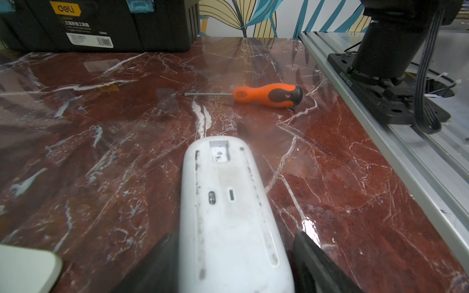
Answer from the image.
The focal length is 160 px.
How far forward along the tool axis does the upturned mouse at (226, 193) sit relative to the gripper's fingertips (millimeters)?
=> 13
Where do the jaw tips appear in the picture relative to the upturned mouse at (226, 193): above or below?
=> Below
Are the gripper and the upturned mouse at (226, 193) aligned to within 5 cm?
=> Yes
